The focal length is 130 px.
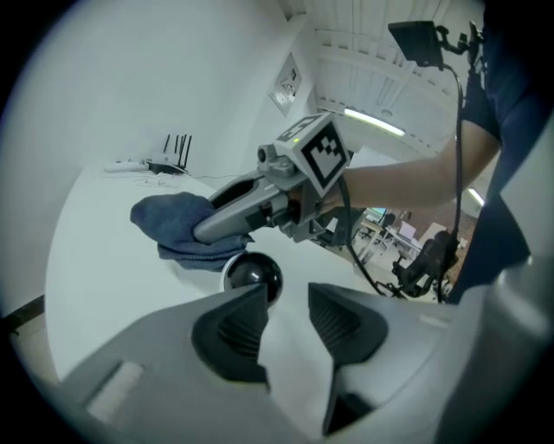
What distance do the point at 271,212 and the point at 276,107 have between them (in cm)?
145.1

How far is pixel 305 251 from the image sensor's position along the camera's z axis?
37.6 cm

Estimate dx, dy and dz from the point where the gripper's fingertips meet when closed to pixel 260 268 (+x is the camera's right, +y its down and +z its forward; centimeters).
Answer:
(-2.9, -1.0, 0.2)

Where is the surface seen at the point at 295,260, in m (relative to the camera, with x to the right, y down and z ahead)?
(0.032, 0.104, 0.323)

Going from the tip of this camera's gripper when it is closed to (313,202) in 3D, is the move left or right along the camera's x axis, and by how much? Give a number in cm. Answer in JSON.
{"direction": "right", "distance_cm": 2.6}

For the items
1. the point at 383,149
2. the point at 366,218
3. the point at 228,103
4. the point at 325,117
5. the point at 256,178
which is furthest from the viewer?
the point at 383,149

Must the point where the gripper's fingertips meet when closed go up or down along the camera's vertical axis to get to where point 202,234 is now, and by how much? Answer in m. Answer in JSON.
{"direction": "up", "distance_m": 0.039}

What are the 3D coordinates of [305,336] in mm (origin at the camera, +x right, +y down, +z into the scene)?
(34, 173, 154)

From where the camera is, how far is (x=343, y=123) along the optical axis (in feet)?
8.824

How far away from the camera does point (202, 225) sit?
0.115m

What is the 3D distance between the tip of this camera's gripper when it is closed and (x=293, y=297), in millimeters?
139

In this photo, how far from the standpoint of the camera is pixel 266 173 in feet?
0.489

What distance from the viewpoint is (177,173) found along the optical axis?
583 mm

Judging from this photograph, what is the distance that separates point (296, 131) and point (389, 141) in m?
3.912

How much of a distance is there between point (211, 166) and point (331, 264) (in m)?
1.070

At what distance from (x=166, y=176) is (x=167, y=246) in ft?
2.075

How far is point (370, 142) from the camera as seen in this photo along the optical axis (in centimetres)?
278.1

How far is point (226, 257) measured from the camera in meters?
0.129

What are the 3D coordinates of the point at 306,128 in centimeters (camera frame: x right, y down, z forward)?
(2.3, -8.8, 11.0)

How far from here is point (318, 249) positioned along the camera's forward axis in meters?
0.421

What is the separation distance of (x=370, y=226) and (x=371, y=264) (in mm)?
892

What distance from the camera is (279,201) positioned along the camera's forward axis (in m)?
0.136

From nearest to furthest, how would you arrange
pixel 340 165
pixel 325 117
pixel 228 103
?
pixel 325 117, pixel 340 165, pixel 228 103

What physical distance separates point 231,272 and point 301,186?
0.105 metres

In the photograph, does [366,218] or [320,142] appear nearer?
[320,142]

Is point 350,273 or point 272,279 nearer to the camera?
point 272,279

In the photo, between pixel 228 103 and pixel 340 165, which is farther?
pixel 228 103
